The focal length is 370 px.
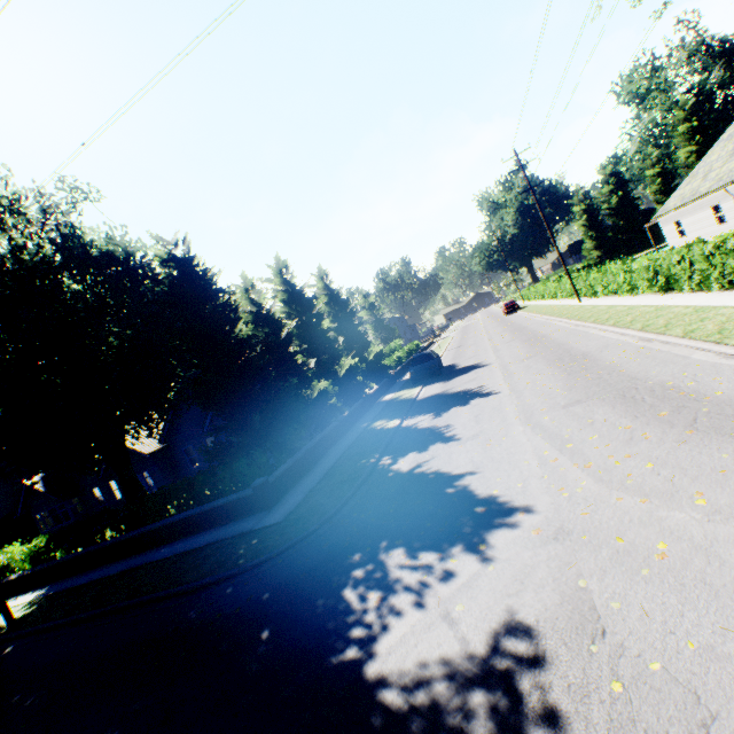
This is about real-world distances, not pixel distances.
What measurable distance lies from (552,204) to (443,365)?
57.9m

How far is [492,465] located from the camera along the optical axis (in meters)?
7.65

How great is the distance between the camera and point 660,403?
7.04 metres

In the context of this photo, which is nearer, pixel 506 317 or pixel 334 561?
pixel 334 561

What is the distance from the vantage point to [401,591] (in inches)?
201

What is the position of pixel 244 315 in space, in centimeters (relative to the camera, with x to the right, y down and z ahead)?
(-587, -245, 1762)

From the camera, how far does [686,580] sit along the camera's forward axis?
347 centimetres

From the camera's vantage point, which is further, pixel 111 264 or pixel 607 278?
pixel 607 278

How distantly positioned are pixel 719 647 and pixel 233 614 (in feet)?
21.8

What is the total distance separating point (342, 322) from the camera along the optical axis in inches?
1112

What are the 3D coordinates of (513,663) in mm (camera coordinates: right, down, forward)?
(1371, 2780, 3441)

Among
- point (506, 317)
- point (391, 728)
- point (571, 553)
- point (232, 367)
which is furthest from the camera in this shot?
point (506, 317)

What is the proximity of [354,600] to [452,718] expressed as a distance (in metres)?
2.37

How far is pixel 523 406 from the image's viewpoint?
408 inches

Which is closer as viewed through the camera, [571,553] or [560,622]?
[560,622]

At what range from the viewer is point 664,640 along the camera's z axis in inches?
121

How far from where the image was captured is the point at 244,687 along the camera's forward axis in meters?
4.66

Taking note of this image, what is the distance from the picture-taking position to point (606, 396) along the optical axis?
8531 millimetres

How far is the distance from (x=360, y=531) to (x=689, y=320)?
11.3m

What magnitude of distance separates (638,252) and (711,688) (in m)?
64.8

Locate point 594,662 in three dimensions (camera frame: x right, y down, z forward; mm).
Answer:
(1951, 2530, 3145)

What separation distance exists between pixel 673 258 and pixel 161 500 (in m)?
21.6

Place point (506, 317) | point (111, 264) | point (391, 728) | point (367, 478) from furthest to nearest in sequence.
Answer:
point (506, 317) → point (111, 264) → point (367, 478) → point (391, 728)
